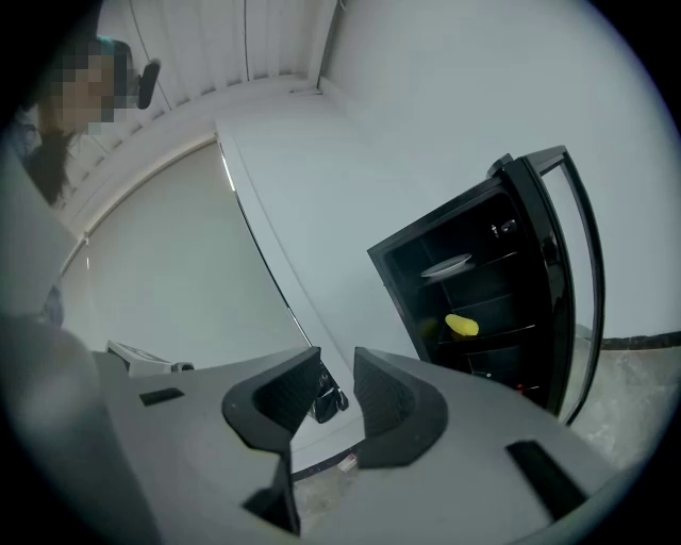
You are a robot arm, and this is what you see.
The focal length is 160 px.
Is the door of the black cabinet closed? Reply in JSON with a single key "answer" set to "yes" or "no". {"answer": "no"}
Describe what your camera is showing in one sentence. A fisheye view past my gripper's dark jaws shows a white-walled room with an open black cabinet holding a pale plate and a yellow object, and part of a person at the upper left.
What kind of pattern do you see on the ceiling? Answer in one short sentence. The ceiling has parallel lines running along its pale panels.
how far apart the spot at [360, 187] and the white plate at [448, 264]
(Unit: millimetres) about 737 mm
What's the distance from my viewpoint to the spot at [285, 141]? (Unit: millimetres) about 909 mm
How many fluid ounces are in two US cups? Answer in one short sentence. Two US cups hold 16 US fluid ounces.
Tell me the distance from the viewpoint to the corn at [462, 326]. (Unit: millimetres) about 411 mm
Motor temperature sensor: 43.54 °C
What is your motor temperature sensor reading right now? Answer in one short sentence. My motor temperature sensor reads 43.54 °C.
